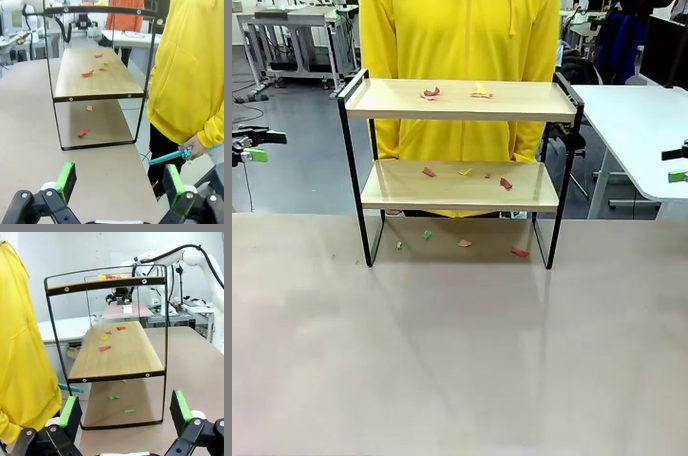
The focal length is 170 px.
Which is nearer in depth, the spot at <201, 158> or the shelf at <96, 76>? The shelf at <96, 76>.
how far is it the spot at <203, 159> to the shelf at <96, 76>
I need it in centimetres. 152.8 centimetres.
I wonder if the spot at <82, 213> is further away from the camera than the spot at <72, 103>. No.
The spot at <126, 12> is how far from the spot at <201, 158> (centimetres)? 162.5 centimetres.
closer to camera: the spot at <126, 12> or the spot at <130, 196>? The spot at <126, 12>.
